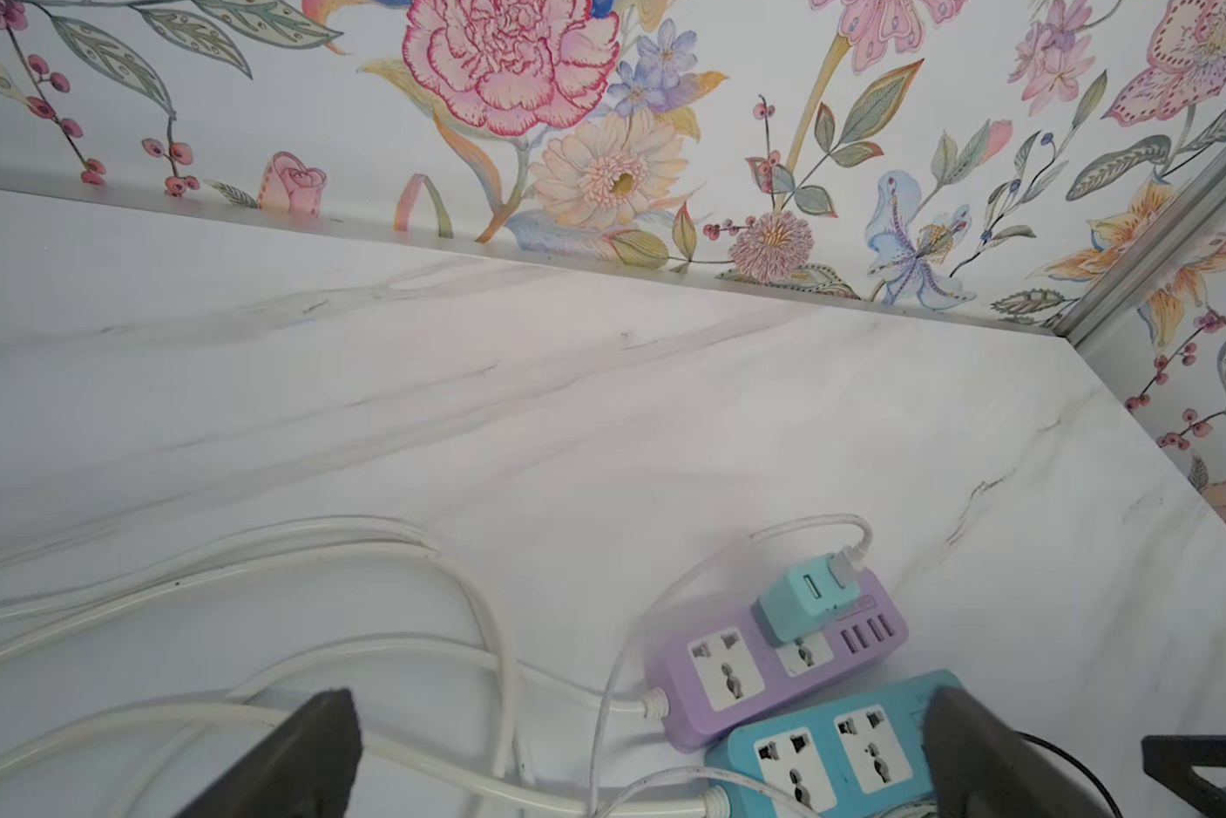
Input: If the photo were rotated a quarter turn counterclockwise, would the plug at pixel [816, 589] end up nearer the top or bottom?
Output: top
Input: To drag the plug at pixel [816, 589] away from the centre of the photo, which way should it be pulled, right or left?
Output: right
